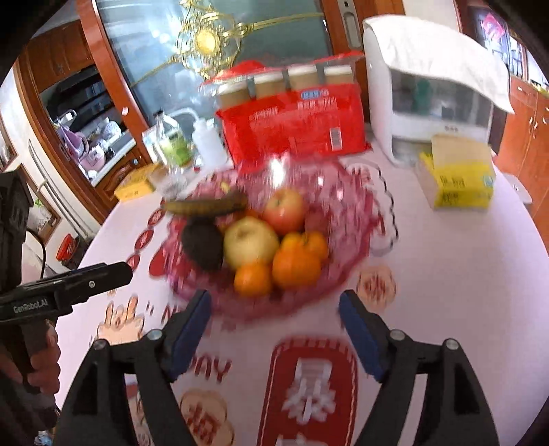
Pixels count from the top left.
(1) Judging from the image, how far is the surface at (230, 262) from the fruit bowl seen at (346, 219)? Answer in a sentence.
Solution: In the real scene, the surface at (230, 262) and the fruit bowl seen at (346, 219) are separated by 5.8 inches, point to point.
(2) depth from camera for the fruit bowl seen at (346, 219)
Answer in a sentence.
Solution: From the lens, the fruit bowl seen at (346, 219) is about 9.6 inches away.
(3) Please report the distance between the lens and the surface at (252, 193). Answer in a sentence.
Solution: The range from the camera to the surface at (252, 193) is 13.8 inches.
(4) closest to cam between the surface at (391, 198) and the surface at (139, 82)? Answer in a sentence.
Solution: Out of the surface at (391, 198) and the surface at (139, 82), closest to the camera is the surface at (391, 198).
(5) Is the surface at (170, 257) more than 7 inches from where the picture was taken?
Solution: yep
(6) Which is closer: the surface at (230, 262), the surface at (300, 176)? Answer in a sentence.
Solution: Of the surface at (230, 262) and the surface at (300, 176), the lower depth value goes to the surface at (230, 262).
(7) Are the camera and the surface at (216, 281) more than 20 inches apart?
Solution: nope
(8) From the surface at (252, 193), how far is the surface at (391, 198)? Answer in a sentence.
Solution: The Euclidean distance from the surface at (252, 193) to the surface at (391, 198) measures 9.2 inches.
